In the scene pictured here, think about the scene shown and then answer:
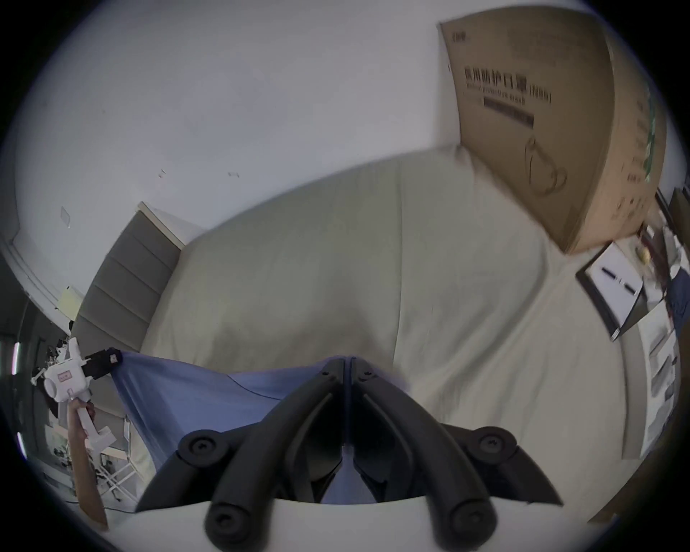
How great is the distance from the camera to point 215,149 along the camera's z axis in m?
0.61

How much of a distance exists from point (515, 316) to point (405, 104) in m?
0.73

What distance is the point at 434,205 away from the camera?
457 millimetres

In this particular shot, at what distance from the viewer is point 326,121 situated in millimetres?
584

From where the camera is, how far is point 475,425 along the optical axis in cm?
19.5

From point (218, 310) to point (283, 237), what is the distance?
28.5 centimetres

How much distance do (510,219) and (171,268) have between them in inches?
55.73

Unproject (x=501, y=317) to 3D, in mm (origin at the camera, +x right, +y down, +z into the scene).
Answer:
(256, 67, 265)

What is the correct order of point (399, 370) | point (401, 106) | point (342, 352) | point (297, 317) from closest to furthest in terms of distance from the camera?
point (399, 370) < point (342, 352) < point (297, 317) < point (401, 106)

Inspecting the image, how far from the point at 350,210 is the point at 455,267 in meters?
0.32

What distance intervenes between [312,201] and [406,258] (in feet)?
1.34

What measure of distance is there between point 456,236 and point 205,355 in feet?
2.17

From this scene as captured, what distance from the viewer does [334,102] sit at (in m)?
0.53

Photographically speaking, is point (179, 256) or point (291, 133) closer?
point (291, 133)

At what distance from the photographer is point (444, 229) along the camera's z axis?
405 mm

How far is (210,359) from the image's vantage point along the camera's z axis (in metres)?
0.41

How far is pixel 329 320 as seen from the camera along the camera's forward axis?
37.5 centimetres

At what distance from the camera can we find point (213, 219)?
2.844 feet

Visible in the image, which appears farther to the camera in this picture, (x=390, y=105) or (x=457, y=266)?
(x=390, y=105)

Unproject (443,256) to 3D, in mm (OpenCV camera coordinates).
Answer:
(193, -39, 369)

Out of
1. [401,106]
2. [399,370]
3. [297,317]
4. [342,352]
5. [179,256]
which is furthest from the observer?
[179,256]

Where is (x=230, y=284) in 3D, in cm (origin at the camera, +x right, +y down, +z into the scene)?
(-33.9, 2.5, 54.6)

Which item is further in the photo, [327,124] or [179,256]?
[179,256]
